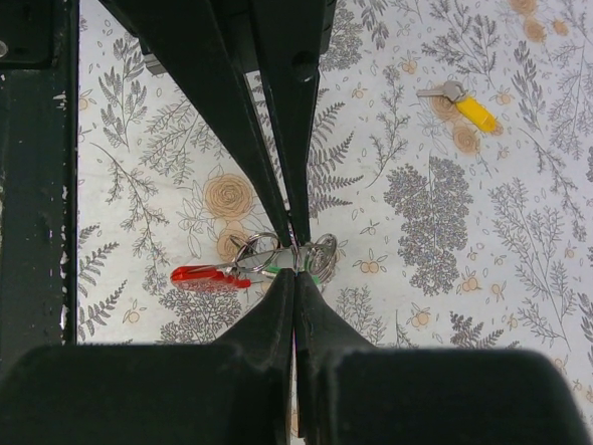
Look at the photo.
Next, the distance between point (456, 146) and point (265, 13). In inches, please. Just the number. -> 12.8
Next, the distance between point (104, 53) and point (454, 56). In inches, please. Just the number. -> 13.1
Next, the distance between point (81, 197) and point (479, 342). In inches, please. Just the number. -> 13.6
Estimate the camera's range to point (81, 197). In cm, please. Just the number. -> 29.6
